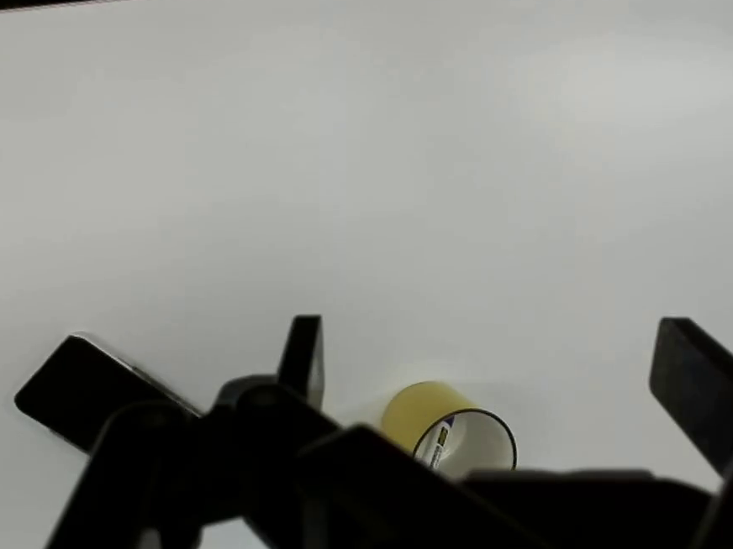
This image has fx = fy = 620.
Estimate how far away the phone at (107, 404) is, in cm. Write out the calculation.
Actual size ≈ 7.5 cm
Endpoints: (79, 448), (132, 366)
Apparent size = sqrt((132 - 79)^2 + (448 - 366)^2) = 98 px
Distance from the camera = focal length * actual size / apparent size = 620 * 7.5 / 98 = 47.4 cm
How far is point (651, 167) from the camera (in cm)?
61.0
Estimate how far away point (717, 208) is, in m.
0.644
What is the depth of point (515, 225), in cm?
57.3
